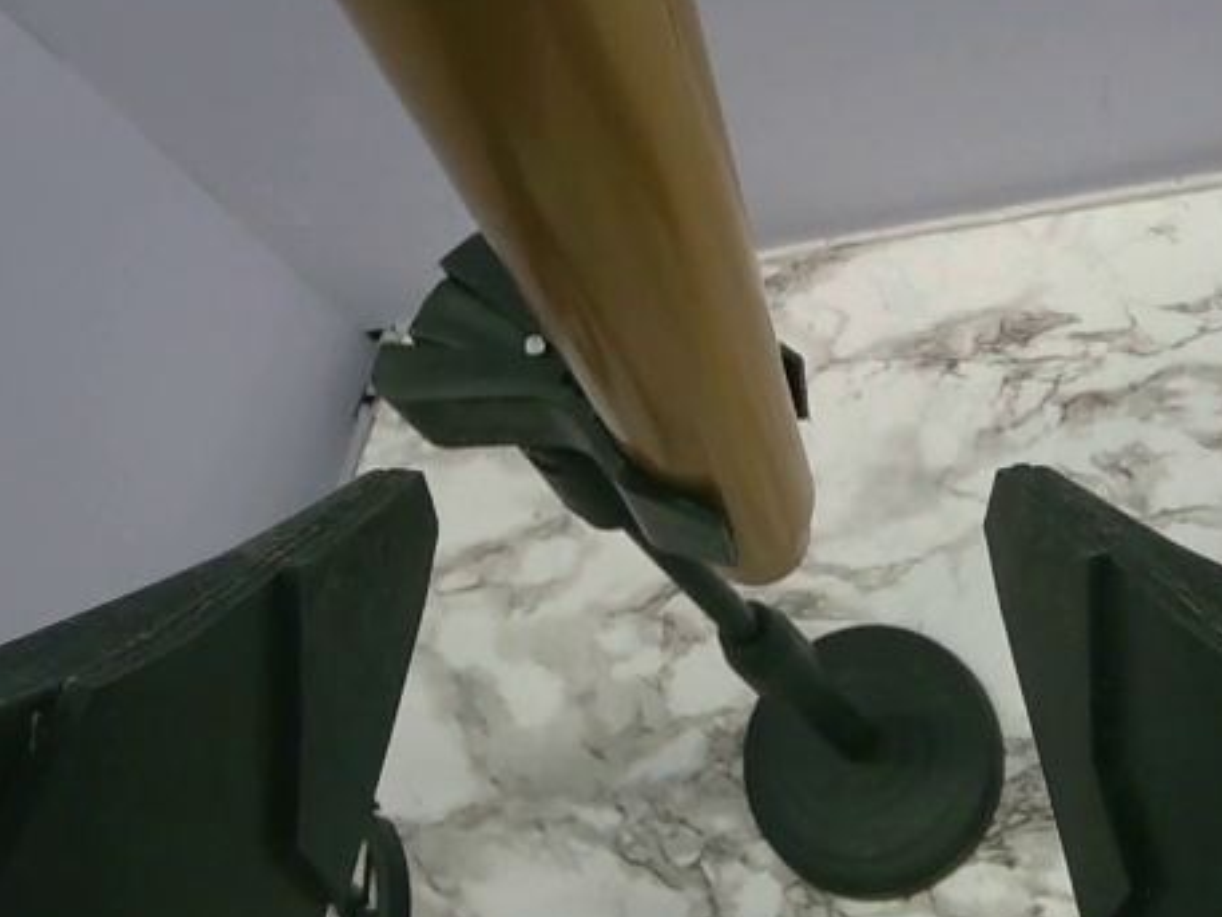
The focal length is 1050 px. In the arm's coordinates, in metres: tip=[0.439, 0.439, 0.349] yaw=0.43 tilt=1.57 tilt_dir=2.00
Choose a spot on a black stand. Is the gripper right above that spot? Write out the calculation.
Black stand: pixel (870, 747)
Going straight down, the gripper lands at: (707, 497)
Gap right in the image ≈ -0.062 m, after correcting for the viewing angle (in raw pixels, the point is right of the landing spot)
Gap up in the image ≈ 0.070 m, after correcting for the viewing angle (in raw pixels, the point is below the landing spot)
Image right, in the arm's axes = (cos(yaw), sin(yaw)) = (cos(0.43), sin(0.43)) = (0.909, 0.417)
Image up, in the arm's axes = (-sin(yaw), cos(yaw)) = (-0.417, 0.909)
Move = gap right · image right + gap up · image up = -0.062 · (0.909, 0.417) + 0.070 · (-0.417, 0.909) = (-0.086, 0.038) m
Goal = tip + move = (0.439, 0.439) + (-0.086, 0.038) = (0.353, 0.477) m
Distance to move = √((-0.086)² + 0.038²) = 0.094 m
Lined up (within 0.02 m)? 0.094 ≥ 0.02, so no
